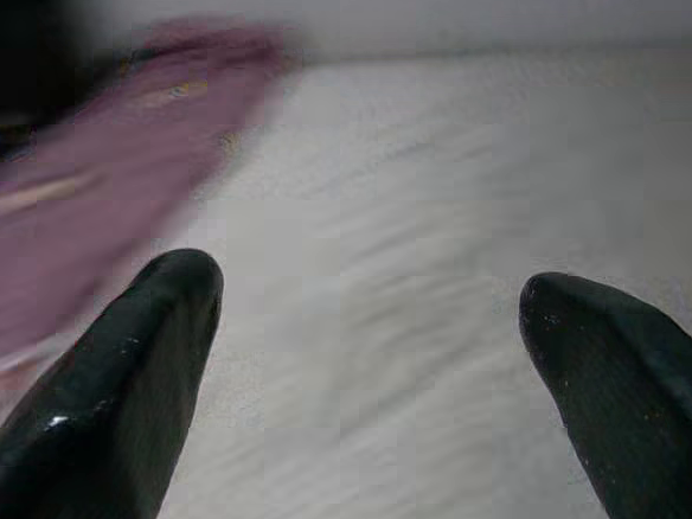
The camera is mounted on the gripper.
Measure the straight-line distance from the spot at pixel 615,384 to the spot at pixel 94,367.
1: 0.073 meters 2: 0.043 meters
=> 1
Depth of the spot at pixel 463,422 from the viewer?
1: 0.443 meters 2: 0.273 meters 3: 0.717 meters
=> 1
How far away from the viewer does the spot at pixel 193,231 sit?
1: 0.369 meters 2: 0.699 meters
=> 2
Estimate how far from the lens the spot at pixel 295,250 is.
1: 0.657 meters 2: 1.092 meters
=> 1
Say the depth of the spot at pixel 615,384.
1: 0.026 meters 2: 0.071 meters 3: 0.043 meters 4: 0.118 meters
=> 2
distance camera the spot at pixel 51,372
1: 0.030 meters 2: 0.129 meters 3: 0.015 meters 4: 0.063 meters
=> 4
